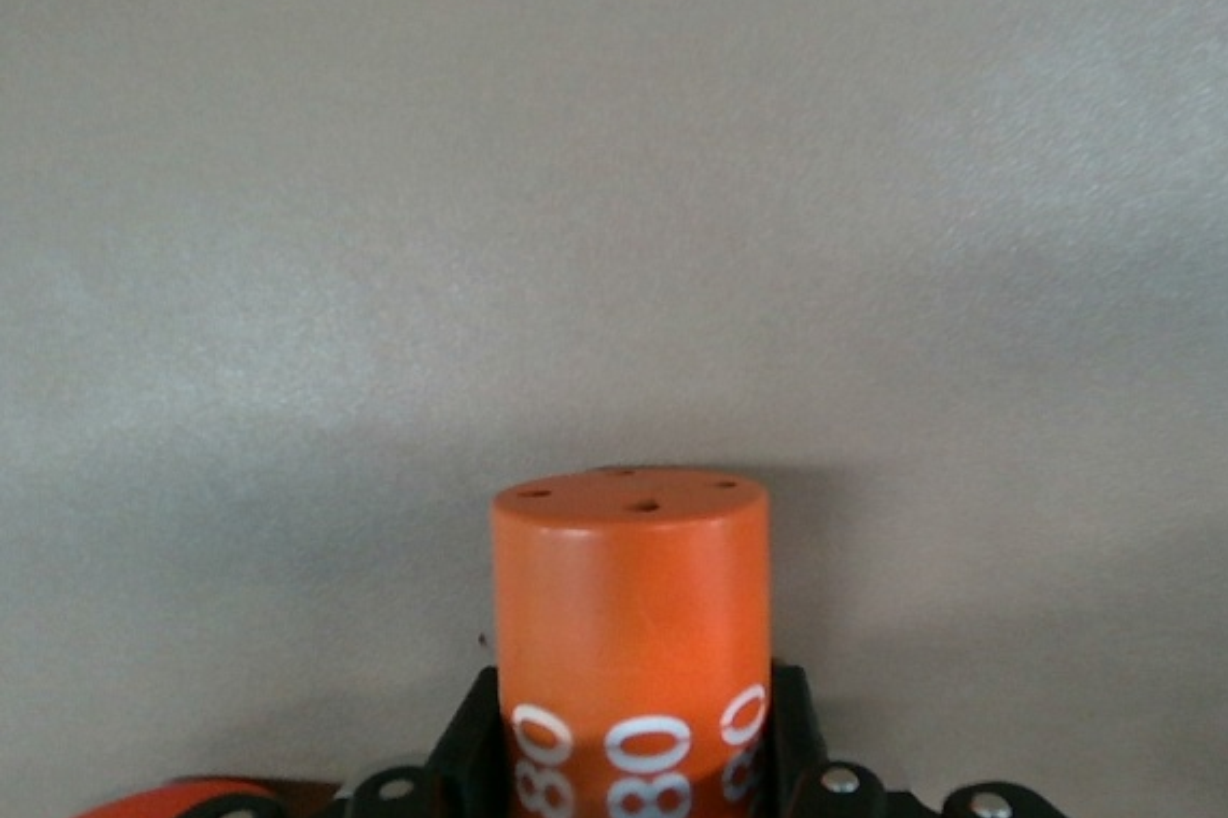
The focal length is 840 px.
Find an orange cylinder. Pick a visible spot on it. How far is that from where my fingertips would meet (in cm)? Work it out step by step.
Where the fingertips would meet: pixel (643, 712), depth ≈ 16.4 cm
Orange cylinder: pixel (630, 571), depth ≈ 12.0 cm
Forward = object depth − fingertip depth = 12.0 − 16.4 = -4.4 cm
Right of the fingertips ≈ 0.1 cm
Down from the fingertips ≈ -3.7 cm
Total distance = √(forward² + right² + down²) = √((-4.4)² + 0.1² + (-3.7)²) = 5.7 cm
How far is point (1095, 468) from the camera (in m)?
0.149
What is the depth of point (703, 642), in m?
0.124
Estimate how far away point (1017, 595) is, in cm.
15.3
